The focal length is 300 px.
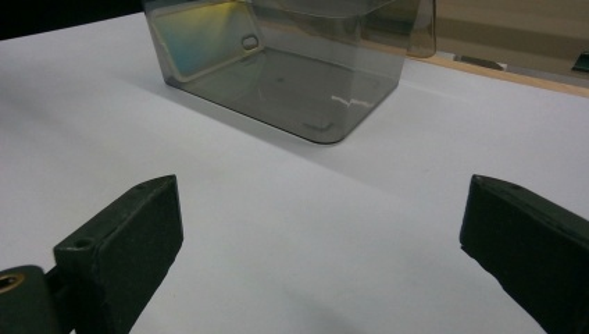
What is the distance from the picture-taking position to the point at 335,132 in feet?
0.80

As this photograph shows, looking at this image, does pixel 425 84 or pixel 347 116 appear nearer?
pixel 347 116

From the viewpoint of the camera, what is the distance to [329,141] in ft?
0.81

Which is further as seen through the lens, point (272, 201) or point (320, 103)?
point (320, 103)

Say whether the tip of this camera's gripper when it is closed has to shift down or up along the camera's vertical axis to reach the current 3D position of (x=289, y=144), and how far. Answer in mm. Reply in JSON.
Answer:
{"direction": "up", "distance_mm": 25}

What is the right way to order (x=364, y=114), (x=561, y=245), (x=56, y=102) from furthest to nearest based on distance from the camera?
(x=56, y=102) → (x=364, y=114) → (x=561, y=245)

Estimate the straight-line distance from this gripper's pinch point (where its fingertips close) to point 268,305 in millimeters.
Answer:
74

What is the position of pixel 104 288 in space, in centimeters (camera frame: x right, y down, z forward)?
(-3.7, 2.4, 5.9)

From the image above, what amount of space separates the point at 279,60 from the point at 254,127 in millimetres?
67

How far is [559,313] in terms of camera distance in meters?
0.07

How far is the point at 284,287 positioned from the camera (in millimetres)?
155

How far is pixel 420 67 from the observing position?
1.245 ft

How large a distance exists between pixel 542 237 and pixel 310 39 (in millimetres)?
172

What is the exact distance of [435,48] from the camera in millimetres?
405

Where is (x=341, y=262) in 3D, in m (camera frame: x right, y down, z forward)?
(0.026, 0.053, 0.166)

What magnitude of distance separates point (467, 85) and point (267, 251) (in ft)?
1.00

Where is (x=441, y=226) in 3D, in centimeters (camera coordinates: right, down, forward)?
(9.1, 3.7, 18.6)

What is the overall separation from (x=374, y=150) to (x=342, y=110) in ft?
0.14

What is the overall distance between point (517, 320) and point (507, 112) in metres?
0.23

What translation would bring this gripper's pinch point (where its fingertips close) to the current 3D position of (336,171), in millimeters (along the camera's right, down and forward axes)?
(23, -3, 112)

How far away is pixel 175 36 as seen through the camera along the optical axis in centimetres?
28.1

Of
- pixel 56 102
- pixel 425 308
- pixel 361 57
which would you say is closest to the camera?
pixel 425 308

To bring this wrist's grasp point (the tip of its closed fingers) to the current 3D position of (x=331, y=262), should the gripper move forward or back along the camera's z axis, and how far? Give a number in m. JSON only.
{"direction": "forward", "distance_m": 0.054}

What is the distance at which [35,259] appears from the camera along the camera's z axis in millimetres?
165

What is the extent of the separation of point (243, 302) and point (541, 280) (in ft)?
0.40

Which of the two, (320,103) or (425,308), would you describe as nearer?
(425,308)

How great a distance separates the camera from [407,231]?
7.20 inches
